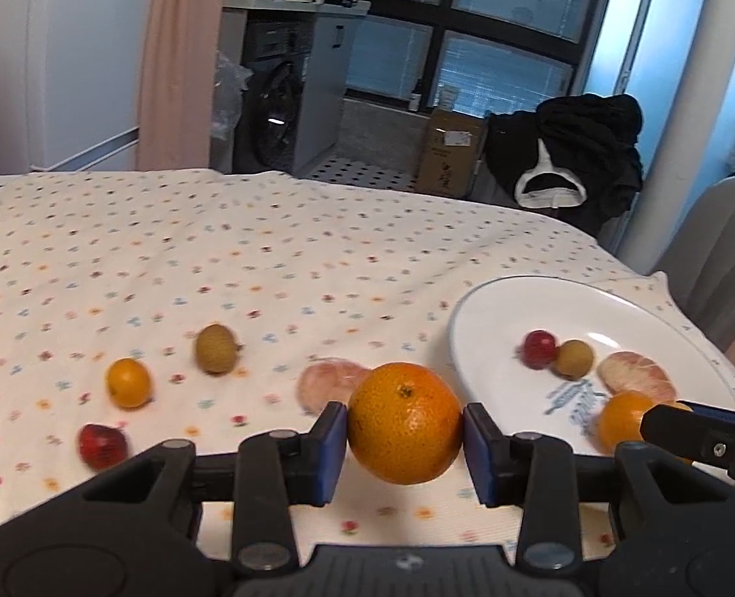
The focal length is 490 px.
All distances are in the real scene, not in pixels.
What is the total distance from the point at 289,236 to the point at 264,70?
1436 mm

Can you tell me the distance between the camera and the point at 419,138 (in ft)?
8.688

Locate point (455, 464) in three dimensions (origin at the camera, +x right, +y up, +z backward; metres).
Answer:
(0.045, -0.086, -0.239)

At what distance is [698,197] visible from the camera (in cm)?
109.2

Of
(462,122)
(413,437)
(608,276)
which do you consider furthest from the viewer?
(462,122)

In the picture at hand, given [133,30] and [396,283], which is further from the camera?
[133,30]

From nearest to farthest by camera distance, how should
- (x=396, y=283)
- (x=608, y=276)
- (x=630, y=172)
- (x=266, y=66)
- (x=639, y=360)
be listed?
1. (x=639, y=360)
2. (x=396, y=283)
3. (x=608, y=276)
4. (x=630, y=172)
5. (x=266, y=66)

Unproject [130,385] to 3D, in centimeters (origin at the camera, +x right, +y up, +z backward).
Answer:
(-12.0, -4.3, -22.3)

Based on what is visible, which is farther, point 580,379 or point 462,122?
point 462,122

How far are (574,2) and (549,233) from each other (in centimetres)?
241.9

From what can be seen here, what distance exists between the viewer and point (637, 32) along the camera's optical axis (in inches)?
58.82

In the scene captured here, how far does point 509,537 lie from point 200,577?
0.624 ft

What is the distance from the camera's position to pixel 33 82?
69.6 cm

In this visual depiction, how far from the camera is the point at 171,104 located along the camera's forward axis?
1.088 m

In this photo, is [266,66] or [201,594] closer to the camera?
[201,594]

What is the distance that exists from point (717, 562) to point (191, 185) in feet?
1.632

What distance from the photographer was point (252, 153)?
172.8 centimetres

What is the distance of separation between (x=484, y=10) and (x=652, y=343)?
2.613 metres

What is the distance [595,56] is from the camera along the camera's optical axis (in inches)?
81.56

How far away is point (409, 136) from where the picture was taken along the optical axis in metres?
2.669

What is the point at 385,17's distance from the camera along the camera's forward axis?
8.098 ft

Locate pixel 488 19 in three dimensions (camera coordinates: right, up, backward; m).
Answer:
(0.642, 1.553, -2.327)

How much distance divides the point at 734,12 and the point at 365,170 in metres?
2.124
